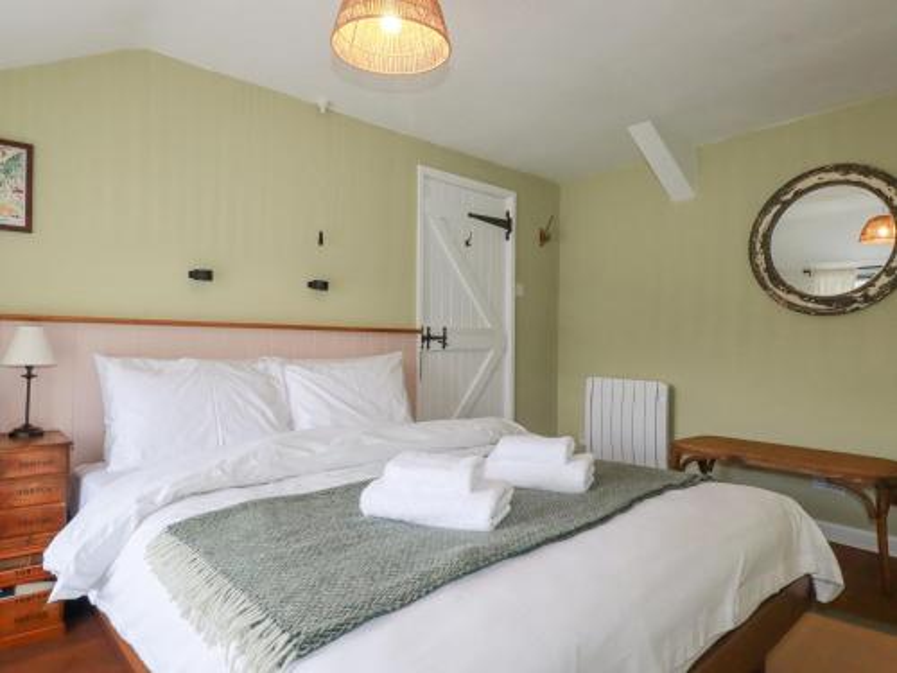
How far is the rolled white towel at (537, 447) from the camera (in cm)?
195.5
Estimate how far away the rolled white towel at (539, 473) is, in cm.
189.1
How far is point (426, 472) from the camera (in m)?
1.55
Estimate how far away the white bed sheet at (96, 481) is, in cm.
214.1
